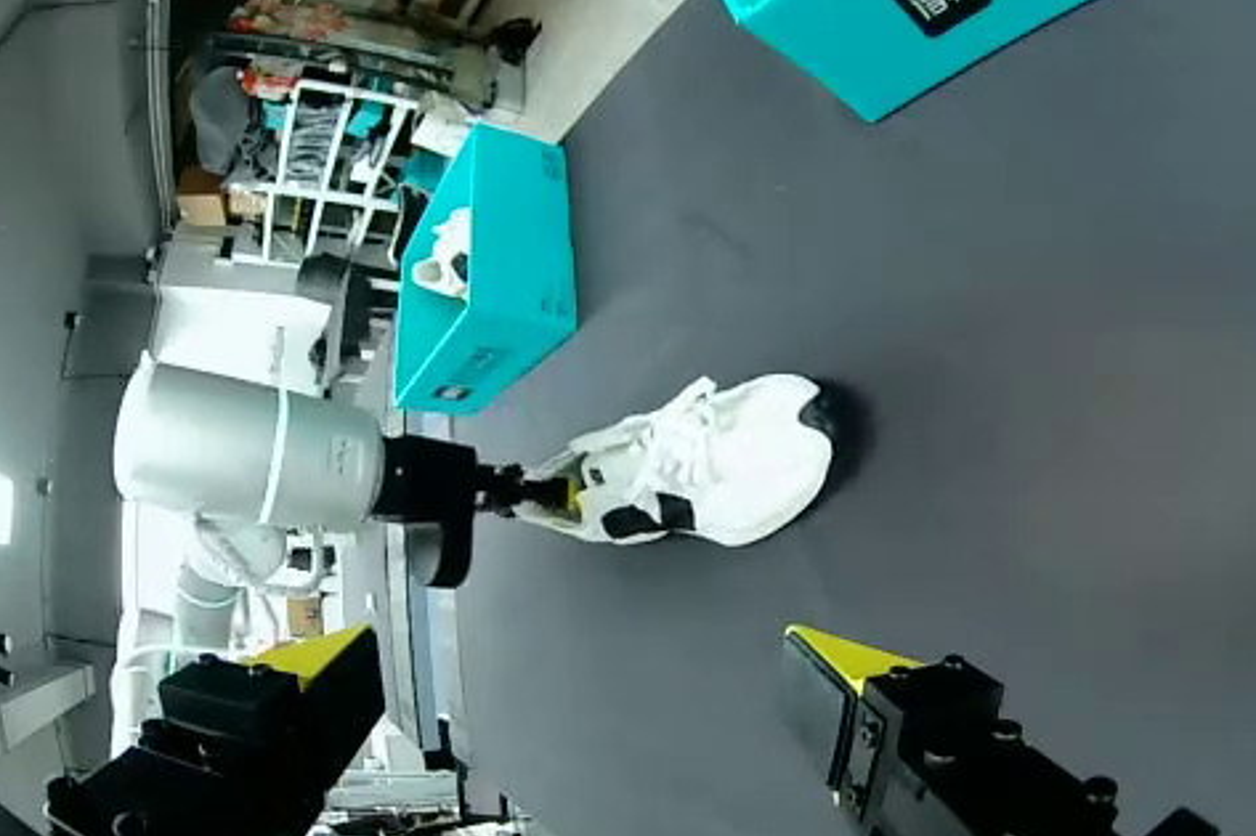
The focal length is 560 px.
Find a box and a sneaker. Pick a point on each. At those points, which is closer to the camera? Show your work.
Box: pixel (463, 351), depth ≈ 69.2 cm
Sneaker: pixel (720, 468), depth ≈ 36.1 cm
Comparison: 36.1 < 69.2
Closer: sneaker
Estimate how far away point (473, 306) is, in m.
0.588
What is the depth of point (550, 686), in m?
0.657
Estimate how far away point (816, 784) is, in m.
0.319
